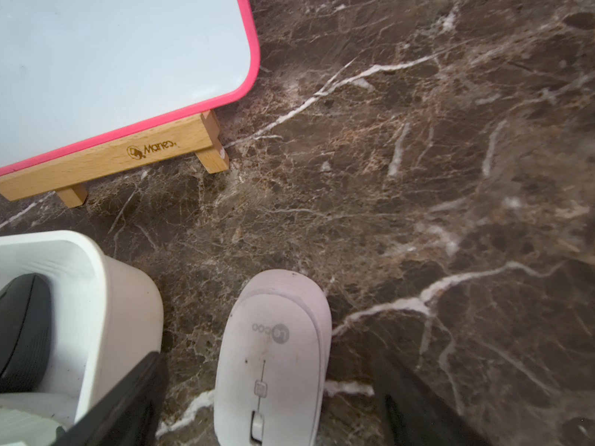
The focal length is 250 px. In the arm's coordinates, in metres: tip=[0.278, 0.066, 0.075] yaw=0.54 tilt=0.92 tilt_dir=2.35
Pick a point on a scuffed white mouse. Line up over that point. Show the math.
Scuffed white mouse: pixel (275, 359)
Going straight down, the gripper lands at: (287, 361)
Gap right in the picture: about -0.007 m
Gap up in the picture: about 0.001 m
Picture right, in the arm's axes = (cos(yaw), sin(yaw)) = (cos(0.54), sin(0.54)) = (0.858, 0.514)
Picture up, in the arm's axes = (-sin(yaw), cos(yaw)) = (-0.514, 0.858)
Move = gap right * picture right + gap up * picture up = -0.007 * (0.858, 0.514) + 0.001 * (-0.514, 0.858) = (-0.007, -0.003) m
New position = tip + move = (0.278, 0.066) + (-0.007, -0.003) = (0.271, 0.063) m
Distance to move = sqrt((-0.007)^2 + (-0.003)^2) = 0.008 m
Lined up before moving (within 0.02 m)? 0.008 < 0.02, so yes
